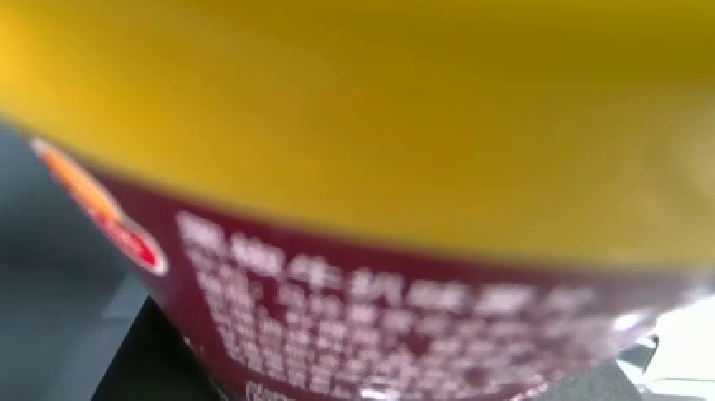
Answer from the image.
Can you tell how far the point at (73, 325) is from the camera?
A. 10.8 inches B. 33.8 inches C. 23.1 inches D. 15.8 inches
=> A. 10.8 inches
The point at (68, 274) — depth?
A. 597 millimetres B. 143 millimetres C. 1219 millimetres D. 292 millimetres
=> D. 292 millimetres
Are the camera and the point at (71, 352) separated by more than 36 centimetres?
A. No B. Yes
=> A. No
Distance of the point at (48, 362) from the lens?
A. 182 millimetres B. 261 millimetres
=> B. 261 millimetres
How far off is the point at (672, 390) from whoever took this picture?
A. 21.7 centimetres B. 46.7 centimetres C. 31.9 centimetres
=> B. 46.7 centimetres
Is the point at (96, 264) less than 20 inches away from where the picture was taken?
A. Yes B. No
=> A. Yes
